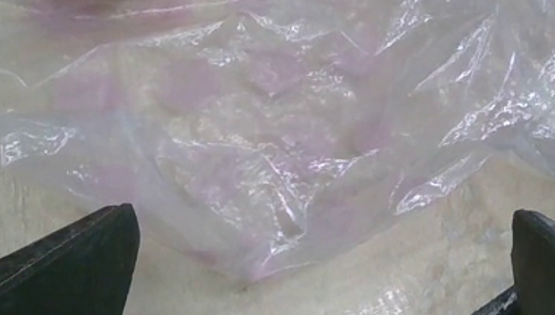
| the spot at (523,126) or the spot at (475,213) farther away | spot at (475,213) |
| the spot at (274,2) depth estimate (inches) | 11.7 |
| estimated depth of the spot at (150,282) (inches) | 10.2 |
